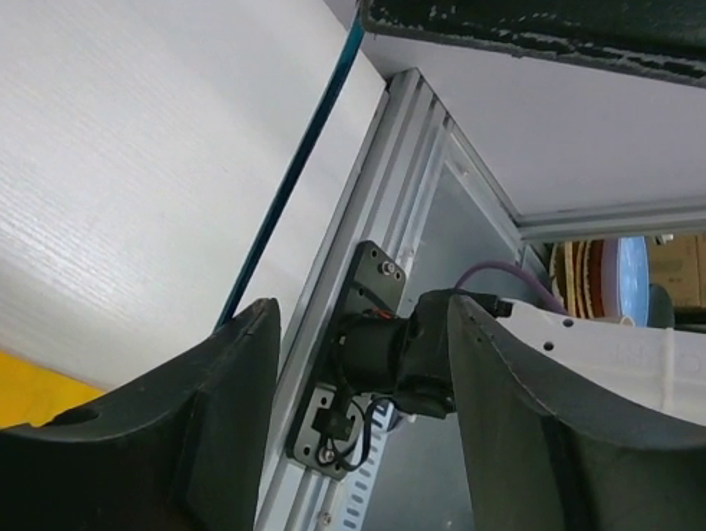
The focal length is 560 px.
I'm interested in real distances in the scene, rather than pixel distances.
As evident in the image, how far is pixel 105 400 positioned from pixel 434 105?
59.7cm

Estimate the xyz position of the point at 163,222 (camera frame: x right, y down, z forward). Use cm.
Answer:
(-12.4, -2.8, 36.7)

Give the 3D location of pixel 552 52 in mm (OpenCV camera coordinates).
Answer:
(33, -35, 89)

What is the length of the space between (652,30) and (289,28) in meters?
0.42

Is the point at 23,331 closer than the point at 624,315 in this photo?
Yes

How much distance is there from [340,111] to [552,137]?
0.882 ft

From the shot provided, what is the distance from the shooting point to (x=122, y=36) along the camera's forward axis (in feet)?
1.14

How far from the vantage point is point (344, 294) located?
1.606 feet

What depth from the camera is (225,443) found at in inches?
3.75

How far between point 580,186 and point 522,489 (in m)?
0.68

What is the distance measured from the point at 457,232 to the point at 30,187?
1.504 ft

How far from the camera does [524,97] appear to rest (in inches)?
23.26

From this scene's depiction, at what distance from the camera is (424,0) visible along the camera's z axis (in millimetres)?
89

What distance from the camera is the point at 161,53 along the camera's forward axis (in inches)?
14.52

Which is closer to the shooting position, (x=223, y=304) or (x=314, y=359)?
(x=223, y=304)

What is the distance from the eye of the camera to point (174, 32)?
0.38 m

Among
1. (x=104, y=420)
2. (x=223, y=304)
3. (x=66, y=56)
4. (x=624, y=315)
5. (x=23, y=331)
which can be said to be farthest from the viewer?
(x=624, y=315)

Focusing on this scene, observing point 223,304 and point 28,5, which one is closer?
point 28,5

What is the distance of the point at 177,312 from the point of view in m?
0.37

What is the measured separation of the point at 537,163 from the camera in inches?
26.69

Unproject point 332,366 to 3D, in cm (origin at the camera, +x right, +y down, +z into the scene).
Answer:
(-1.7, 8.2, 46.8)

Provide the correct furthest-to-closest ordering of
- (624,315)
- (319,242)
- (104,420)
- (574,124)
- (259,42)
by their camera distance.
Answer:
(624,315), (574,124), (319,242), (259,42), (104,420)

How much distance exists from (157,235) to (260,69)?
0.16m
